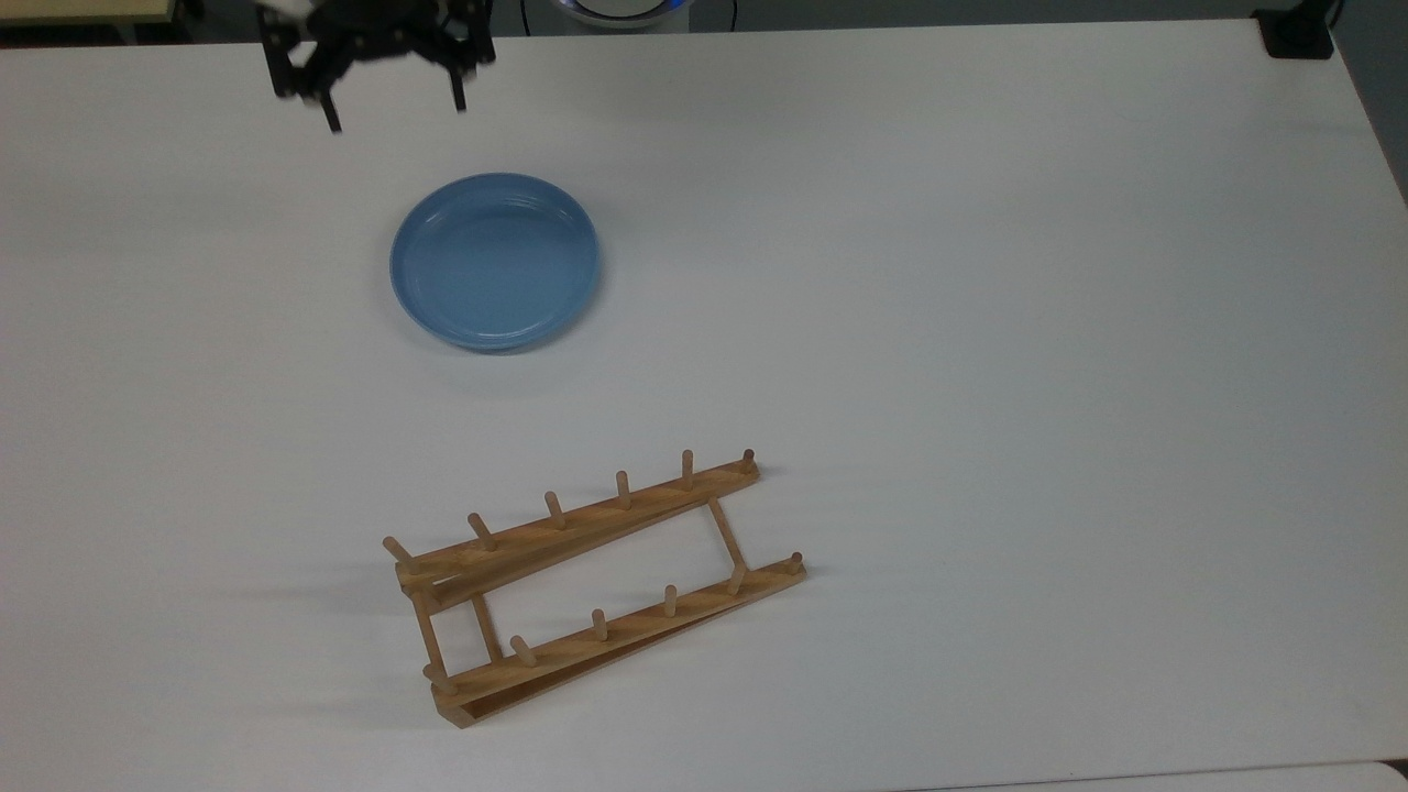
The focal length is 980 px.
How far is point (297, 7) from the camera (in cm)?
53.1
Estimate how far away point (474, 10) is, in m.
0.658
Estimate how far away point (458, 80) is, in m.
0.712
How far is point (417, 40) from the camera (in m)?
0.657
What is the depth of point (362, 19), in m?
0.605
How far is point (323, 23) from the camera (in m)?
0.630
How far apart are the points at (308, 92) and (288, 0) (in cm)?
16.5
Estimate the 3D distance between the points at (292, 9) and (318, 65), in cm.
15.9
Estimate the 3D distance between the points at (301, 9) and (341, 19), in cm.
7.4
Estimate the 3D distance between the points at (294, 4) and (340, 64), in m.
0.130
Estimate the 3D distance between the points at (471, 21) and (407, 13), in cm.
5.6
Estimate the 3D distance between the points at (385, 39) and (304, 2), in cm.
12.4
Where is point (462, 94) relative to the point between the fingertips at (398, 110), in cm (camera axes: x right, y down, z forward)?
5.0, -0.9, -0.9
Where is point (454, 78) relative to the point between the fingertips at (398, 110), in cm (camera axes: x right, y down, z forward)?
4.9, -1.5, -2.6
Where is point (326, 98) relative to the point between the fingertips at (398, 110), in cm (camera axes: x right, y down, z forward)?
-3.5, 0.6, -4.9
